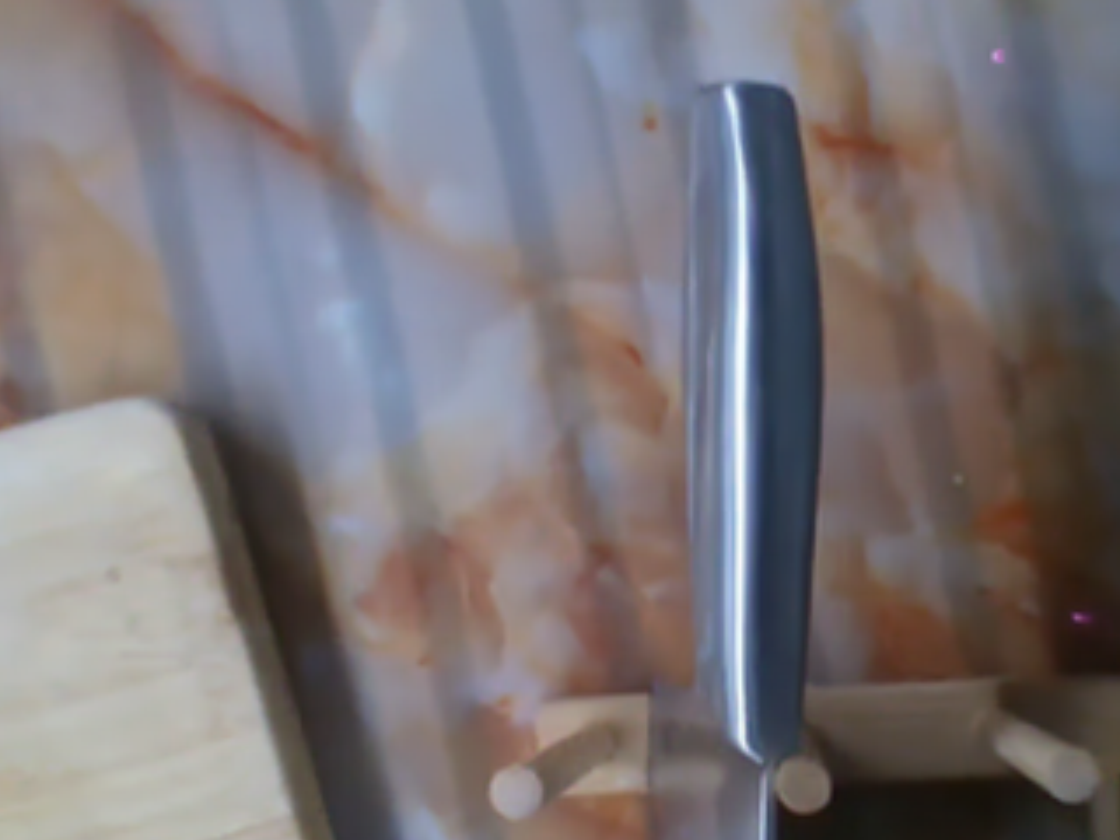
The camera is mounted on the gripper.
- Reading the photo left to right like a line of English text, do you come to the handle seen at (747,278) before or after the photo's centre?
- After
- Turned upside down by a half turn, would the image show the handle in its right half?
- No
